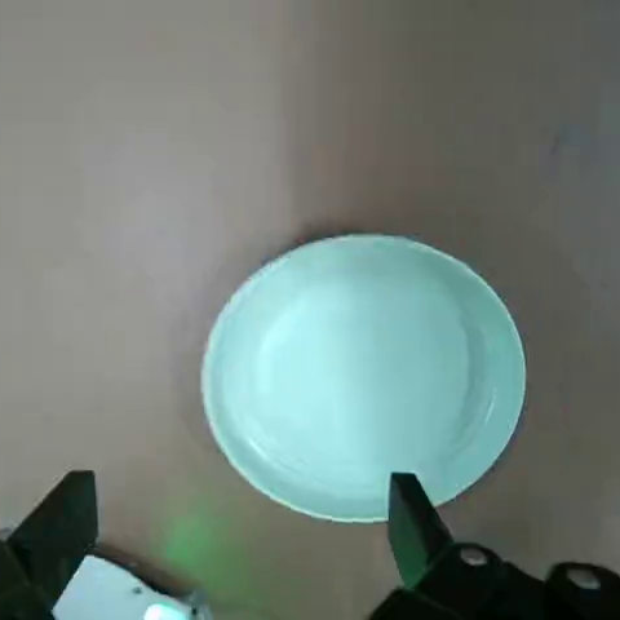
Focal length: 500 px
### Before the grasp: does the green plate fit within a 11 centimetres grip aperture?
No.

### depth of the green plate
Roughly 32.1 centimetres from the viewpoint.

